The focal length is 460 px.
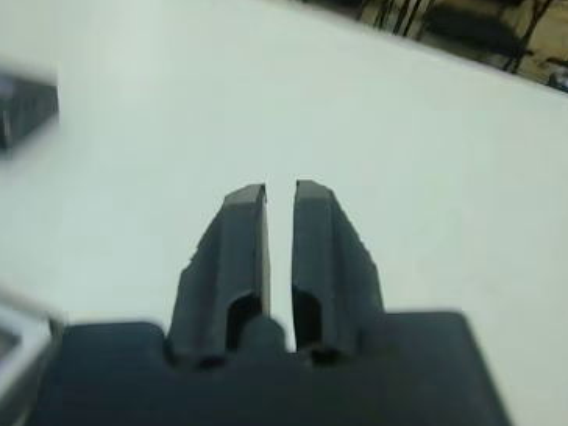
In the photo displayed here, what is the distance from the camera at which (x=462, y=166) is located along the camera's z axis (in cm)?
35.4

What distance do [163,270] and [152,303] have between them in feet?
0.065

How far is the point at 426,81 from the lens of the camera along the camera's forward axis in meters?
0.479

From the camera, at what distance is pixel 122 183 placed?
0.254 m

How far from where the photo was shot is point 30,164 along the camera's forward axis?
250 mm

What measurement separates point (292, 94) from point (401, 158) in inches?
4.33

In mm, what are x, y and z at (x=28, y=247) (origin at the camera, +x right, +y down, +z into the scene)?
(-115, 15, 207)

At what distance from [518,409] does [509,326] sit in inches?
1.84

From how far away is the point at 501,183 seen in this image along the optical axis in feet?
1.136

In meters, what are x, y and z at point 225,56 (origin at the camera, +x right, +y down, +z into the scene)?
(-0.054, -0.143, 0.422)

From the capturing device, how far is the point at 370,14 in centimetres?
258.4

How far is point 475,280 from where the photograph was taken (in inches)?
10.06

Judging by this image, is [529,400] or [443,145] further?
[443,145]

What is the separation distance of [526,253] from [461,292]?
2.79 inches

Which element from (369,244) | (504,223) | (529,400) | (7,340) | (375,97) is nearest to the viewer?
(7,340)

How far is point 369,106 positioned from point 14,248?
0.296m

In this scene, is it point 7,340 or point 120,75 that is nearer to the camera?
point 7,340

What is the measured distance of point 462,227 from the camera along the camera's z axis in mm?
291

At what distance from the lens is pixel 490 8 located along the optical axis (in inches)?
92.73

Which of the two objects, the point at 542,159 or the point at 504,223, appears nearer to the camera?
the point at 504,223

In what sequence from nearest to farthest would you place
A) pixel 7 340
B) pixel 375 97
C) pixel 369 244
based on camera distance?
pixel 7 340 → pixel 369 244 → pixel 375 97

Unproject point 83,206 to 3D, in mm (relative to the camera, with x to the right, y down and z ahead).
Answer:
(-102, -3, 234)

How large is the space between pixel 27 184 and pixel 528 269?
282 mm
